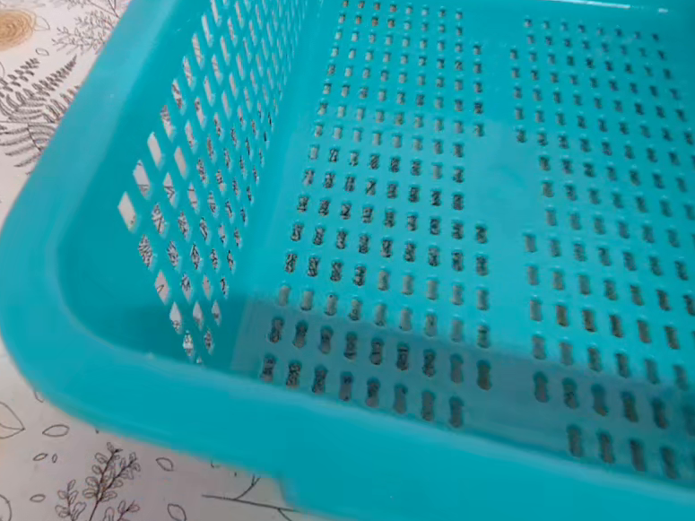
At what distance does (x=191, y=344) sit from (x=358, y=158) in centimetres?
12.7

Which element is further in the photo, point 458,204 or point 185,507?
point 458,204

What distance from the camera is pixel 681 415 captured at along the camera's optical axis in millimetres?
230

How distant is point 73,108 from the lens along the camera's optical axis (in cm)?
13.3

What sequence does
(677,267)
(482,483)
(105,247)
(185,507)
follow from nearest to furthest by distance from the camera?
(482,483)
(105,247)
(185,507)
(677,267)

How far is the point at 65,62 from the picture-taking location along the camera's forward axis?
302 millimetres

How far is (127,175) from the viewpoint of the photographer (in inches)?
5.39

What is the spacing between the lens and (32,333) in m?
0.099

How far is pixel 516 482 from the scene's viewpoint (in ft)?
0.326

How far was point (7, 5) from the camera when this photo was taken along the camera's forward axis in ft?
1.066

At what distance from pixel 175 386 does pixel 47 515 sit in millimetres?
117

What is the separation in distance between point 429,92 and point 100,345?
0.243 m

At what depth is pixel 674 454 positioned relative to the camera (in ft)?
0.726

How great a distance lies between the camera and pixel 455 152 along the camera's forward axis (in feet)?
0.963

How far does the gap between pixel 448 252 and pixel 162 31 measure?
14.4 cm

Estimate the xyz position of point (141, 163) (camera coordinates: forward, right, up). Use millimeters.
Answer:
(147, -54, 23)

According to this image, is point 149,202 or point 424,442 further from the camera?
point 149,202

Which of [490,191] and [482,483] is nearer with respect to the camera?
[482,483]

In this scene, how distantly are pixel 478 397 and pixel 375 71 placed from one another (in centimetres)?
16.6

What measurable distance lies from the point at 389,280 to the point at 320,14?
16.7 centimetres

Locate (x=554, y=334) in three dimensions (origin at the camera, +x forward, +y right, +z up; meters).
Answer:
(0.240, 0.070, -0.024)

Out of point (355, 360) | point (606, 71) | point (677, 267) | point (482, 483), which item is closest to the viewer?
point (482, 483)

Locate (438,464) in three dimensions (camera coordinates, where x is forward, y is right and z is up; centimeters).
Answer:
(9.9, 1.2, -2.9)
